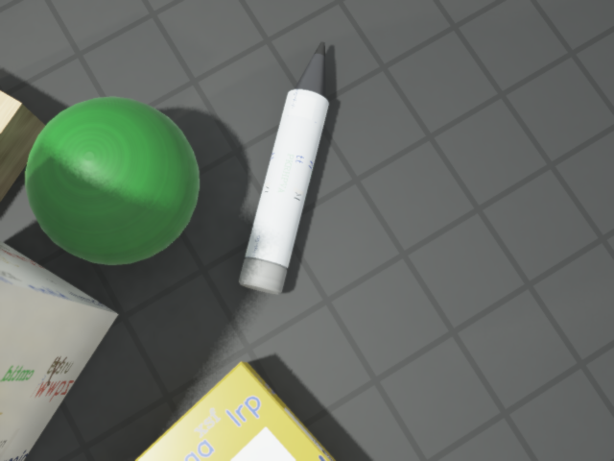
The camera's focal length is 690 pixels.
What's the depth of the ball at pixel [112, 181] in this frame? Write numbers in words. twenty-four centimetres
What distance is the marker at pixel [287, 181] from the camera at? Write numbers in words. twenty-nine centimetres
From where this photo was taken, how far away is pixel [278, 455]? Write numbers in words. twenty-six centimetres
Camera-to-pixel [594, 247] range? Write numbers in words. thirty centimetres
How far off is pixel [112, 427] from whoever took this picture? Write numbers in words. twenty-nine centimetres
Range to pixel [62, 140]? Write numbers in words. twenty-five centimetres
how far is it the ball at pixel [112, 181] to the marker at pixel [287, 181]
Write numbers in words. eight centimetres
